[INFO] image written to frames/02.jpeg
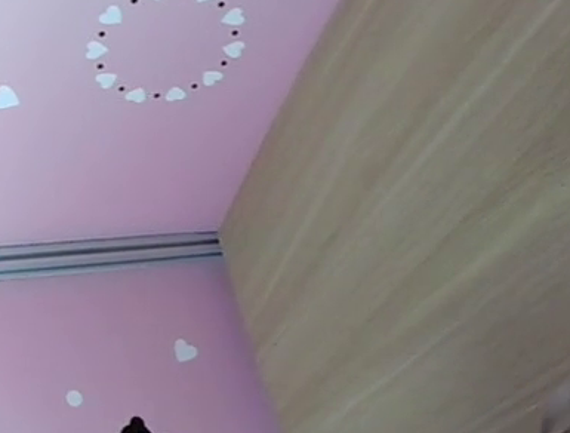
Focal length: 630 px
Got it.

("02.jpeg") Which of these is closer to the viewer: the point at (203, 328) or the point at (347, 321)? the point at (347, 321)
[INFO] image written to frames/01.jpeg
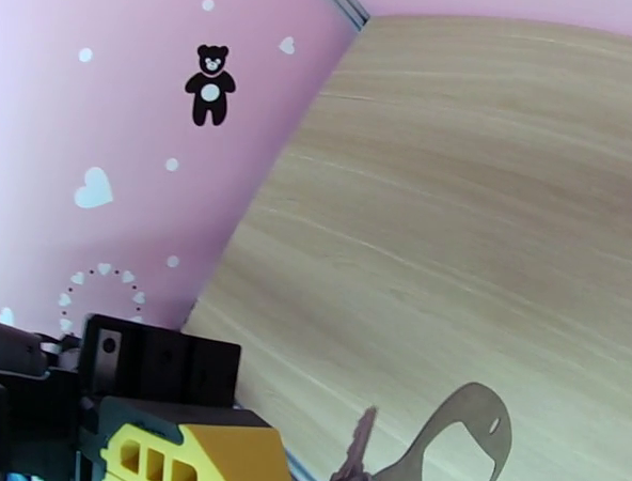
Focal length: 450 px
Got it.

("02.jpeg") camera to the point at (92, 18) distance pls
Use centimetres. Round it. 57 cm
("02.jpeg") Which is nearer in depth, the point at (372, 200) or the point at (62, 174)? the point at (372, 200)
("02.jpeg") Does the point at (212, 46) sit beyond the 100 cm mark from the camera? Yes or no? no
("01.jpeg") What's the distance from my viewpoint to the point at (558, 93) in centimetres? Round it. 49 cm
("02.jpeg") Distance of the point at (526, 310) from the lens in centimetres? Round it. 41 cm
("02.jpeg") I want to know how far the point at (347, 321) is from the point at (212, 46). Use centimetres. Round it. 31 cm
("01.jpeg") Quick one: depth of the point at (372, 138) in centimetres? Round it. 66 cm
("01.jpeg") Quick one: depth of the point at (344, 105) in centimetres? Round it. 73 cm
